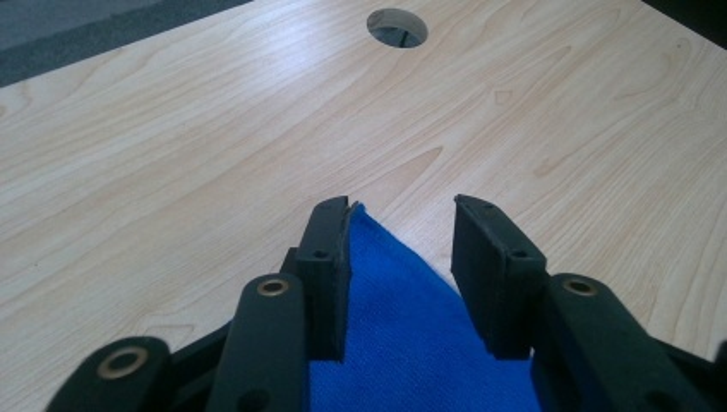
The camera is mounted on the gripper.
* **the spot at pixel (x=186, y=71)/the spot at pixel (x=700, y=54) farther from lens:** the spot at pixel (x=700, y=54)
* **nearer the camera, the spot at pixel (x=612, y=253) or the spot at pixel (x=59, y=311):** the spot at pixel (x=59, y=311)
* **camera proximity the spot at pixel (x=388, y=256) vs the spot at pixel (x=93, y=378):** the spot at pixel (x=93, y=378)
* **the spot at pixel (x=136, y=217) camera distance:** 188 mm
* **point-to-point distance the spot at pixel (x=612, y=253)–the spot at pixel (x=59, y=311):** 285 mm
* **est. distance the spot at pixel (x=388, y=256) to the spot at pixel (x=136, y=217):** 129 mm
